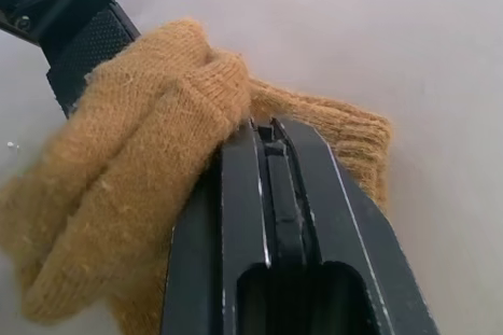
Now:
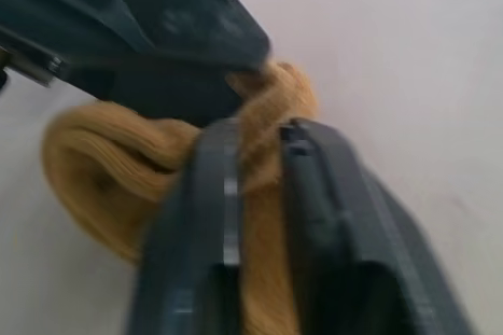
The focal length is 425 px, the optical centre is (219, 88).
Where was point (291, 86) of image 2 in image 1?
moved
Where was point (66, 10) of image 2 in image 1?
moved
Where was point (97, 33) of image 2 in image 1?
moved
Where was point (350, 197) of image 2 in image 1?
on the gripper
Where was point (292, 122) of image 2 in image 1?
on the gripper
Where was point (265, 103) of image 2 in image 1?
moved
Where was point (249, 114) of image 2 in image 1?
moved
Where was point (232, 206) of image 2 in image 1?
on the gripper
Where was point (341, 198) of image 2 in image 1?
on the gripper
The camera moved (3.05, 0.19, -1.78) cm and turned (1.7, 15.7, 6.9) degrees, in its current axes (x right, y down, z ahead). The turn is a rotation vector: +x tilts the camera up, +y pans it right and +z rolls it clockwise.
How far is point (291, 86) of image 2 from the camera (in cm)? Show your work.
Match in image 1: it moved, so can't triangulate
Estimated depth: about 10.2 cm
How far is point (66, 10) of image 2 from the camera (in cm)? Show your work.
Match in image 1: it moved, so can't triangulate
Estimated depth: about 6.9 cm
